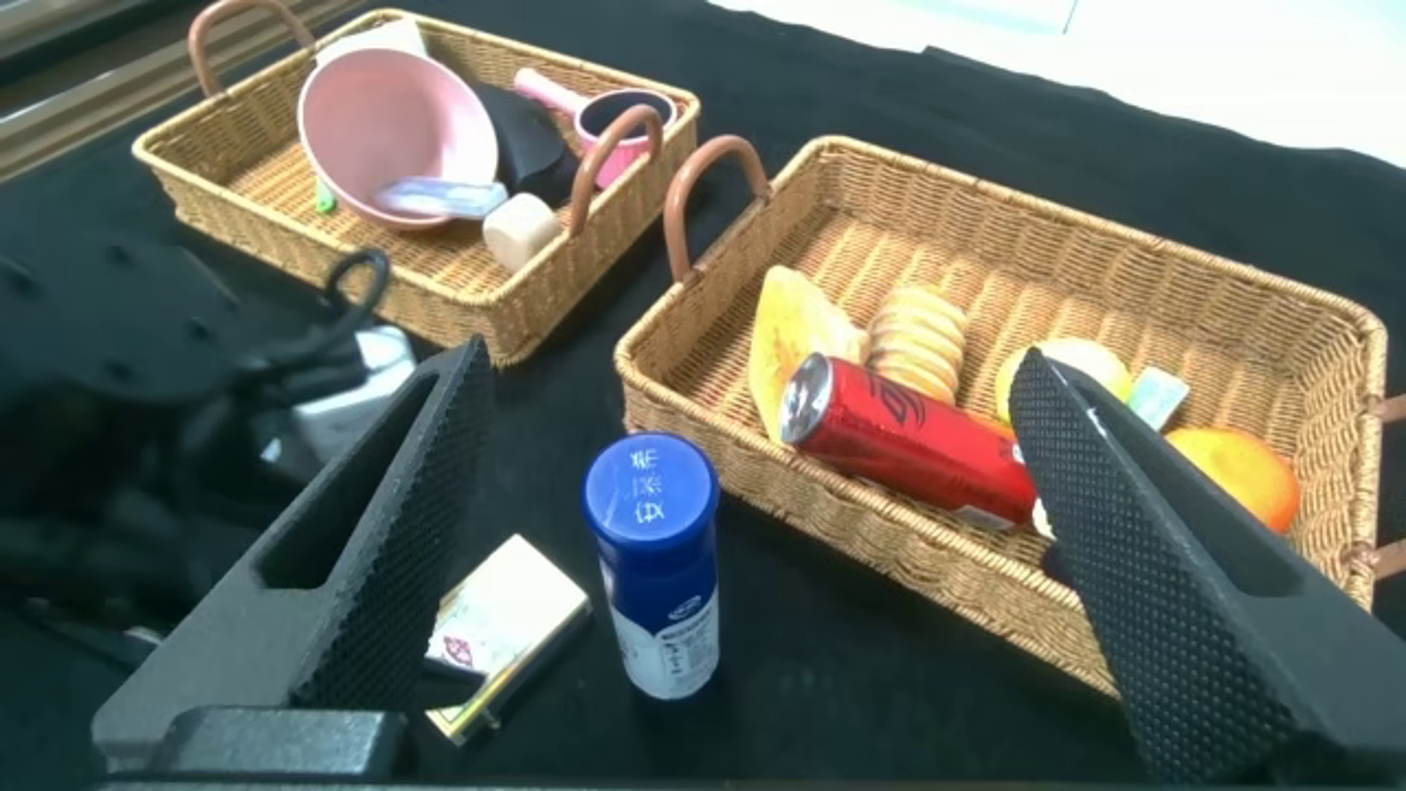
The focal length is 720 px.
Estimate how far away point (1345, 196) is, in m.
0.62
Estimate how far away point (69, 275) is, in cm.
19.0
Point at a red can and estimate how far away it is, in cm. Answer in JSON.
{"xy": [871, 427], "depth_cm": 36.4}
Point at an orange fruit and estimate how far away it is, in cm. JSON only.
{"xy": [1226, 453], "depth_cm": 39.3}
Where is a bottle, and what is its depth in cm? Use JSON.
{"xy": [651, 480], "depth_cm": 25.5}
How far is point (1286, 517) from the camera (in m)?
0.38
